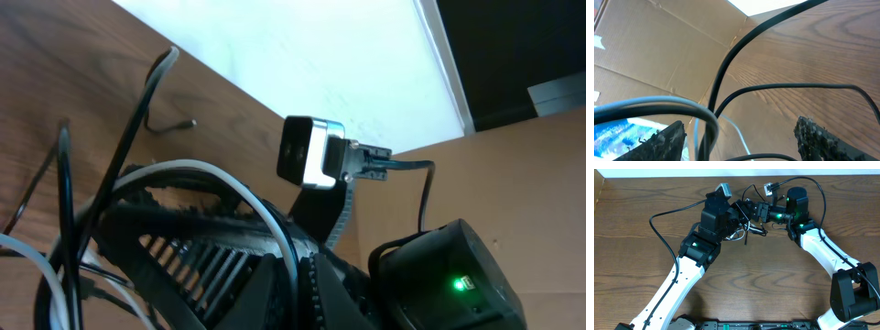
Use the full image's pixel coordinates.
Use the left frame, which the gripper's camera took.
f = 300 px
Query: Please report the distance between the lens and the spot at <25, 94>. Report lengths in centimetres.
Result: Roughly 31.5 cm
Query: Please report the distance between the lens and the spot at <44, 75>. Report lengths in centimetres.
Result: Roughly 33.3 cm
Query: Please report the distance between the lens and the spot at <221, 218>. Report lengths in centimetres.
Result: Roughly 12.0 cm
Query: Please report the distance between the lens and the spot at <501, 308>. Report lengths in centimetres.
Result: Roughly 15.1 cm
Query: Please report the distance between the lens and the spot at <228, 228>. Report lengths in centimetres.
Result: Roughly 11.8 cm
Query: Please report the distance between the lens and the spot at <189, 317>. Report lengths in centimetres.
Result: Roughly 10.9 cm
